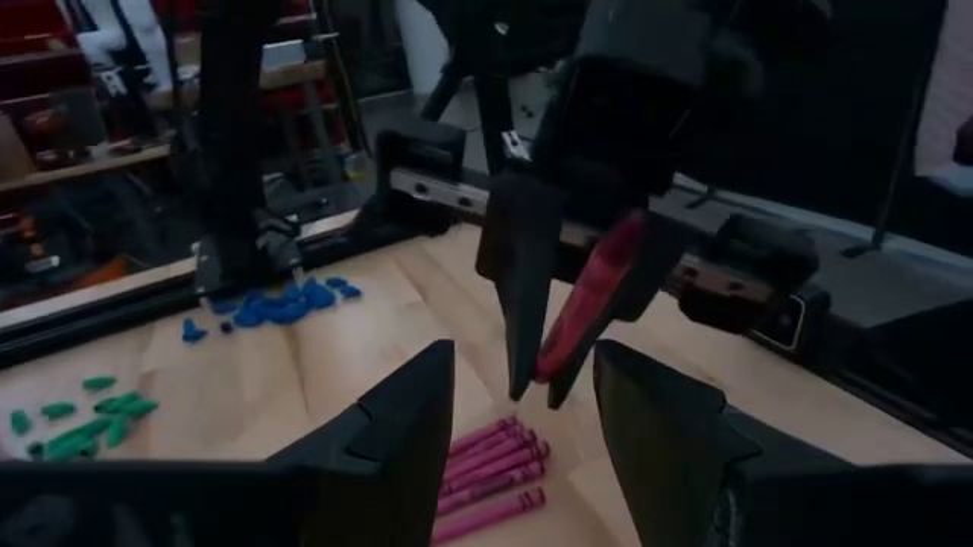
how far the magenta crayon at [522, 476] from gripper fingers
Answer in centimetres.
22.2

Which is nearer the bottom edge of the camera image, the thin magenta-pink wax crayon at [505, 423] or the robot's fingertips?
the thin magenta-pink wax crayon at [505, 423]

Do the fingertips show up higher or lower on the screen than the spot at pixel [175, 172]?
lower

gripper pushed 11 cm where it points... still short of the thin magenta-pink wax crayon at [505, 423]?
yep

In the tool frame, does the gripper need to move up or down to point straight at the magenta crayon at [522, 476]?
down

